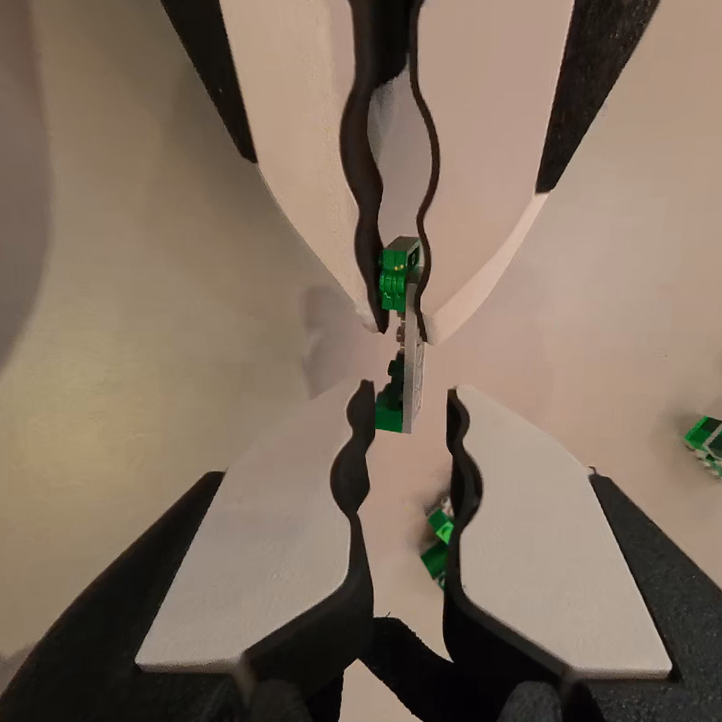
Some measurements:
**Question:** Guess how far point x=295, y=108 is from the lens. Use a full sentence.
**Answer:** The distance from the camera to point x=295, y=108 is 113 millimetres.

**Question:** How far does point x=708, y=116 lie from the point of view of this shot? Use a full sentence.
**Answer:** Looking through the camera, point x=708, y=116 is about 214 millimetres away.

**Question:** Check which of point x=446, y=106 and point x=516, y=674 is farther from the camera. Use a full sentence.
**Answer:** Comparing point x=516, y=674 and point x=446, y=106, the more distant object is point x=446, y=106.

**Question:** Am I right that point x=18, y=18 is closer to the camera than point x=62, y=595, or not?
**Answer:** yes

